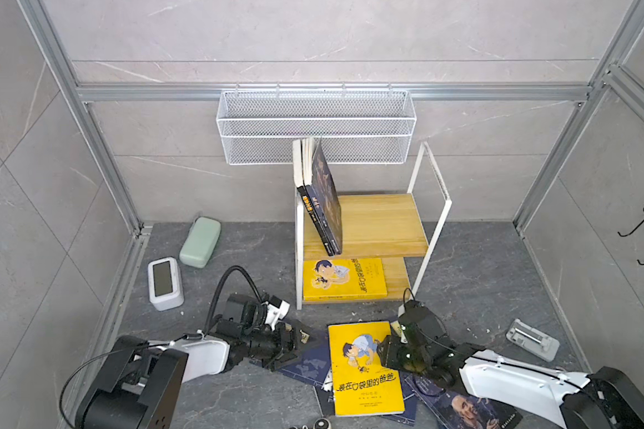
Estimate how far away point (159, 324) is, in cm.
102.5
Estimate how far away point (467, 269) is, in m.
1.129
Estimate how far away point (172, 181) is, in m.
1.147
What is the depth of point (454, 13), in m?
0.823
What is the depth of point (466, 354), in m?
0.655
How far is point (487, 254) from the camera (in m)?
1.167
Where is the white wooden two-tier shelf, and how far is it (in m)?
(387, 227), 0.936 m
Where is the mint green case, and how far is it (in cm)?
(199, 243), 115.4 cm
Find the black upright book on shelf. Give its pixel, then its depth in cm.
(312, 171), 75.4 cm
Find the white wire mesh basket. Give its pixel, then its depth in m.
(243, 116), 0.942 m
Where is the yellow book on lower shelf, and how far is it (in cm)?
(348, 277), 104.3 cm
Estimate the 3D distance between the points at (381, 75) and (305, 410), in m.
0.771
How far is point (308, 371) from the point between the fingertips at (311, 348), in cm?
5.5
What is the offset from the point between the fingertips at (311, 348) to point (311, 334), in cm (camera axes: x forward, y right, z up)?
-4.3, -0.1, 3.9
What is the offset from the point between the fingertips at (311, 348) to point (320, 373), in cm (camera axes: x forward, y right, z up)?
0.2, 2.0, -5.6
